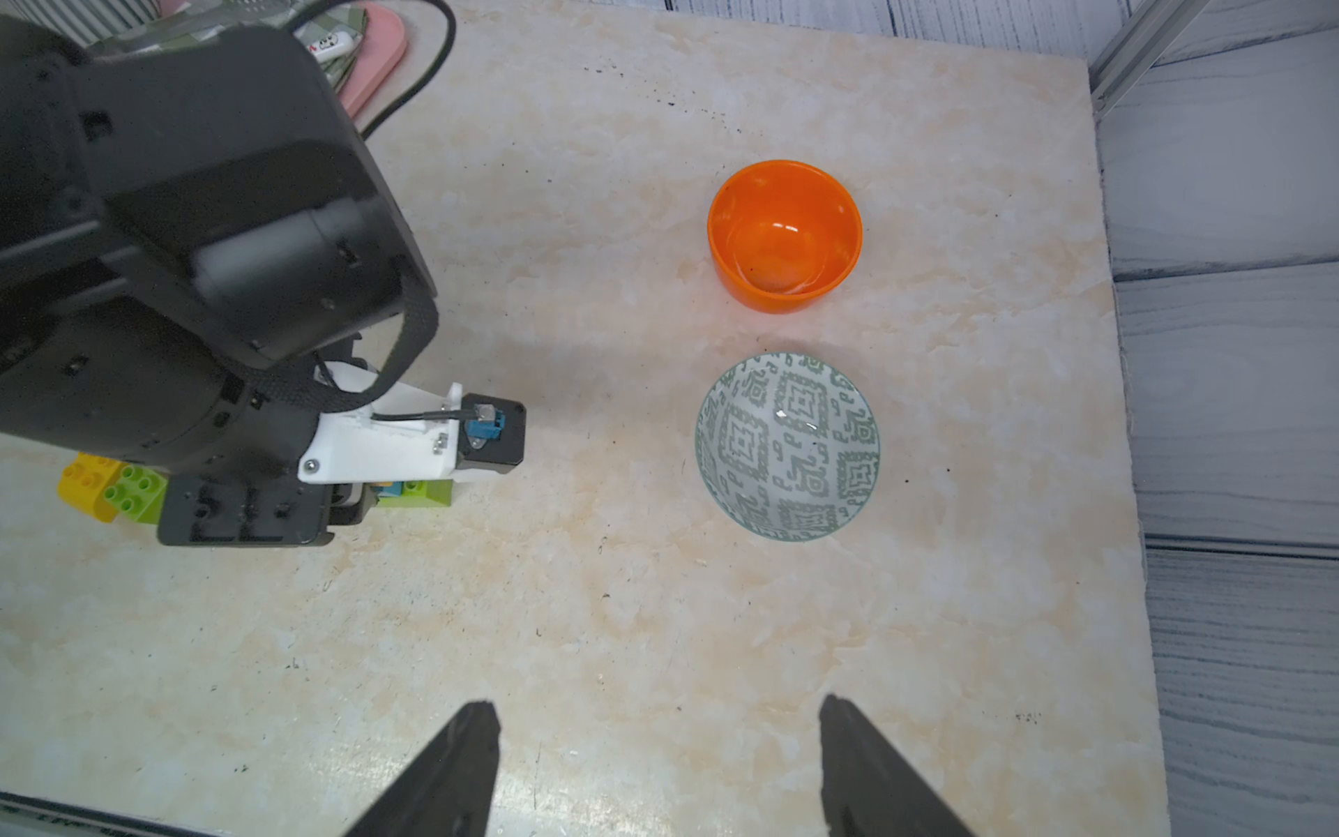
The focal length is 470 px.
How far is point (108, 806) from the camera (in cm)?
29.6
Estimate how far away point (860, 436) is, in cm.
29.9
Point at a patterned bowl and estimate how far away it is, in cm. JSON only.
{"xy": [788, 431], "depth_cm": 32.9}
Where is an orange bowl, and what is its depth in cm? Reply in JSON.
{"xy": [783, 219], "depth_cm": 36.1}
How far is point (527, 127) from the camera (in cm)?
41.6
